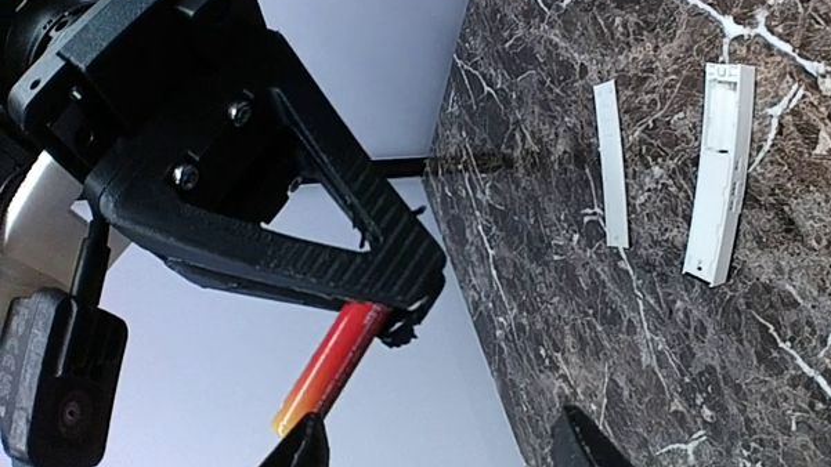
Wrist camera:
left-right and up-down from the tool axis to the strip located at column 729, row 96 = 19 cm to the right; 3 cm up
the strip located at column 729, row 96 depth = 26 cm
